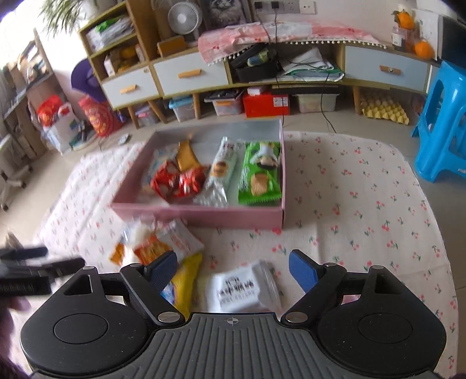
[request] Which is the shorter object by length in real life, the pink box located at (x=254, y=131) or the green pack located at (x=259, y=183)?
[reply] The green pack.
[request] Destination is the pink box located at (x=254, y=131). Moving the pink cloth located at (x=215, y=45) there: closer to the camera or farther from the camera?
[reply] Closer.
[request] Does the green pack have to move farther from or closer to the camera to get to the pink cloth located at (x=215, y=45)?
[reply] Farther.
[request] Picture-wise, does getting the pink cloth located at (x=215, y=45) to the green pack require moving it down or up?
[reply] Down.
[request] Given the pink cloth located at (x=215, y=45), is the pink box located at (x=254, y=131) down or up from it in the picture?
[reply] Down.
